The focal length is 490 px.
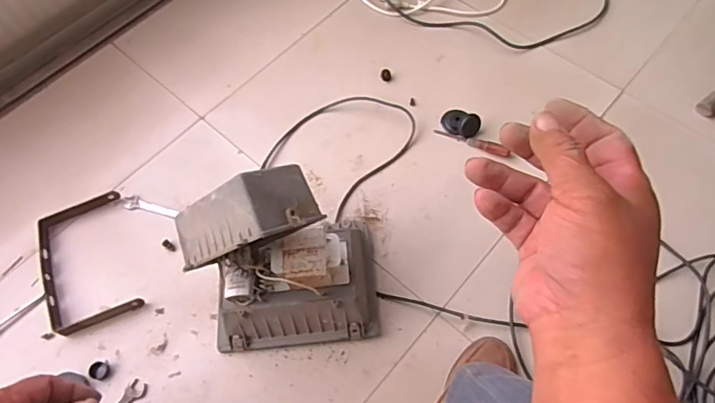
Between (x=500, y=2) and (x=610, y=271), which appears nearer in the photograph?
(x=610, y=271)

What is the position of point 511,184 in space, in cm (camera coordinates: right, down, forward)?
(9.6, -1.1, 30.5)

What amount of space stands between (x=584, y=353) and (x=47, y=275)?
87.3cm

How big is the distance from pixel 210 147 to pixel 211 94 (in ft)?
0.389

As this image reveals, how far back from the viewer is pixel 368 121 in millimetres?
939

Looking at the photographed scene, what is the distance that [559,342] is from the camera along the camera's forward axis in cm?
24.3

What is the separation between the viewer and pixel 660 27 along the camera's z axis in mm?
1010

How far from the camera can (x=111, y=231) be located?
0.865 metres

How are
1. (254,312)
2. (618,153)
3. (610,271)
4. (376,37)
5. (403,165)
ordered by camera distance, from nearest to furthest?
(610,271), (618,153), (254,312), (403,165), (376,37)

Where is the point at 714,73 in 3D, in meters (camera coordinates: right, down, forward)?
(0.695, -0.249, 0.953)

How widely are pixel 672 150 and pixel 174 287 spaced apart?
3.036 ft

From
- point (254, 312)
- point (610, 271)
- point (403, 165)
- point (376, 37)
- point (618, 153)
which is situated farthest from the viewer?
point (376, 37)

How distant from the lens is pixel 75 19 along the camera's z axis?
3.359 ft

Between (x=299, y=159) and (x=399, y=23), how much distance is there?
0.376 metres

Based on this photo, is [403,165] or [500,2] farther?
[500,2]

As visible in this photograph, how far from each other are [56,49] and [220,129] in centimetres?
40.4

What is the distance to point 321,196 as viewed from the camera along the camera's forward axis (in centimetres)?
88.1

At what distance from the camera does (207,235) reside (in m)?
0.620

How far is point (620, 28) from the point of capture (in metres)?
1.012

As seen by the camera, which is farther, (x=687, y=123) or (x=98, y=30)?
(x=98, y=30)

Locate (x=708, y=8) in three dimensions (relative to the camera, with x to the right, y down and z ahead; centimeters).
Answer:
(73.5, -40.5, 102.7)

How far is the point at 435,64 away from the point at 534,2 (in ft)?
0.909

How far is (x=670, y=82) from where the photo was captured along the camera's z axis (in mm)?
953
